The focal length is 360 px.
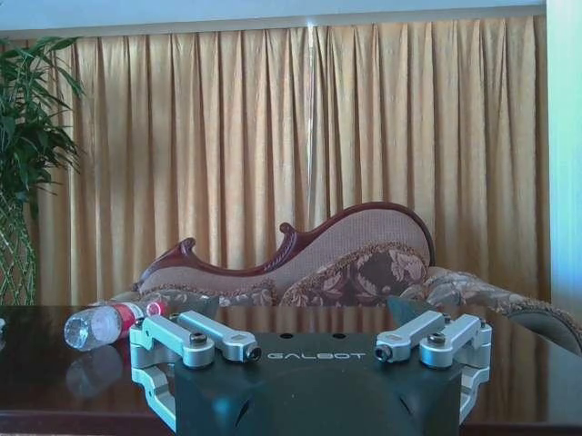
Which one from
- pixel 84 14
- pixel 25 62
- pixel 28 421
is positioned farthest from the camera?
pixel 84 14

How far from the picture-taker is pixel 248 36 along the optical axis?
2.543 metres

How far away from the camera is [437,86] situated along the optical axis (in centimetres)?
251.1

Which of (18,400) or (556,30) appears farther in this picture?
(556,30)

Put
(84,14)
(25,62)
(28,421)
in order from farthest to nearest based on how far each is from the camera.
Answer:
1. (84,14)
2. (25,62)
3. (28,421)

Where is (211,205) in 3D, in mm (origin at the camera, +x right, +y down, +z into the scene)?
(-548, -103, 2570)

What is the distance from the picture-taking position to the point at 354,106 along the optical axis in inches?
100.11

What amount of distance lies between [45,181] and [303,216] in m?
1.622

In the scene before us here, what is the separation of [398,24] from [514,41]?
0.816 meters

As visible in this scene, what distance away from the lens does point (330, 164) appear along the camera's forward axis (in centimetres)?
254.3

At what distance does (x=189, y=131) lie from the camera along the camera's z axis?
258.4 centimetres

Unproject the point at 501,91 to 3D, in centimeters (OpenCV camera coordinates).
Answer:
(151.1, -91.2, 249.7)

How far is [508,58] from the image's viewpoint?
249.2cm

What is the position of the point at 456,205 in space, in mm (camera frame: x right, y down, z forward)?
(1201, -101, 2517)

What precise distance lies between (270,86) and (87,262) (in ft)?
6.113

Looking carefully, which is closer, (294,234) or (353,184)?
(294,234)

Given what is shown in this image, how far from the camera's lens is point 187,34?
2.565 meters

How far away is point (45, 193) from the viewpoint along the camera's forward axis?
262.2 centimetres

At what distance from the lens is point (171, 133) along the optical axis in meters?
2.590

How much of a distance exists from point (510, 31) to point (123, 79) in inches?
110.08

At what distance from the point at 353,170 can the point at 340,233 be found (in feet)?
2.506

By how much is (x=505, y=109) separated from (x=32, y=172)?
9.945ft

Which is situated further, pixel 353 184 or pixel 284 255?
pixel 353 184
